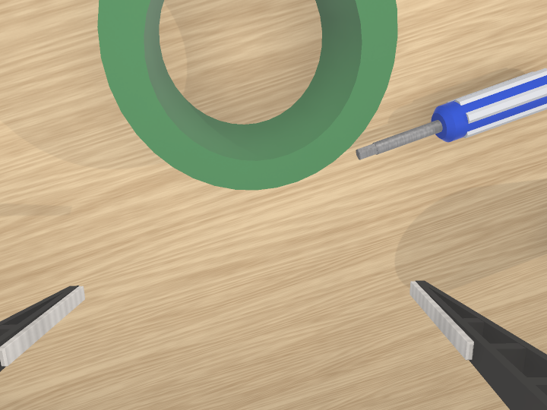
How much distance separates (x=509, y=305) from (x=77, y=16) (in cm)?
37.8

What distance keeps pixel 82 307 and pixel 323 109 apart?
7.69 inches

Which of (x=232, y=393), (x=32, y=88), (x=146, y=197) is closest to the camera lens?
(x=32, y=88)

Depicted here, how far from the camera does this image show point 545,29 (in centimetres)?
18.3

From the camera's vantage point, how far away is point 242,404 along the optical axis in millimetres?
312

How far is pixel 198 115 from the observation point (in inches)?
6.42

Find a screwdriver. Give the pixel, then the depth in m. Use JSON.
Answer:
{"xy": [475, 112], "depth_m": 0.177}

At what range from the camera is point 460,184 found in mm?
226

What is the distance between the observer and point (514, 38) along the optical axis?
0.182m

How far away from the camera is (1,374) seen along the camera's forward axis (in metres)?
0.240

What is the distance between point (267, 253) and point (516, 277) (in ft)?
0.724

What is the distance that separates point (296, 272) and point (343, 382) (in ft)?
0.508

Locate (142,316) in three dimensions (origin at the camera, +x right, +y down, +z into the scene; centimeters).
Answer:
(-9.0, 7.7, 23.6)

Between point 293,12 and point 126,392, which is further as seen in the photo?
point 126,392

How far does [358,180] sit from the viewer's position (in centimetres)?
21.1

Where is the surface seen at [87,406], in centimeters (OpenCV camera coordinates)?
(-14.9, 16.2, 27.4)

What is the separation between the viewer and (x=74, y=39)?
0.147 meters

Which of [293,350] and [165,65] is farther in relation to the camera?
[293,350]
